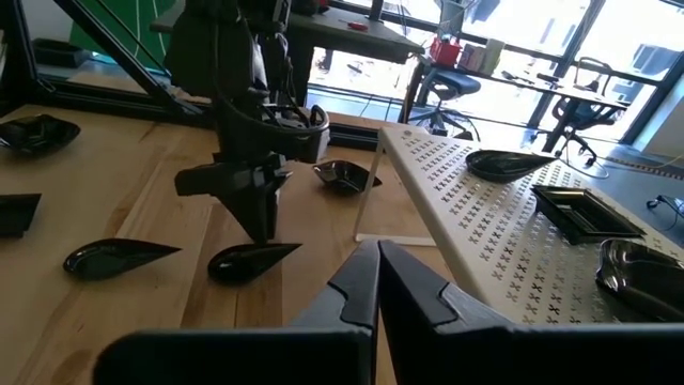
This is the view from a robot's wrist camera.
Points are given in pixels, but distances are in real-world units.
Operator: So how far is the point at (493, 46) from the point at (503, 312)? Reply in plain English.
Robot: Best guess: 94.7in.
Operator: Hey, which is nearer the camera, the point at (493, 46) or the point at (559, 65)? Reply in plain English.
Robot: The point at (493, 46) is nearer.
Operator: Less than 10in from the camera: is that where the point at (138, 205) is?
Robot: No
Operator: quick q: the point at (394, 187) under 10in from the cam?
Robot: No
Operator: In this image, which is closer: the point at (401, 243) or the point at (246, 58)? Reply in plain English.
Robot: The point at (246, 58), it seems.
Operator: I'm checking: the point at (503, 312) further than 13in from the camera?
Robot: No
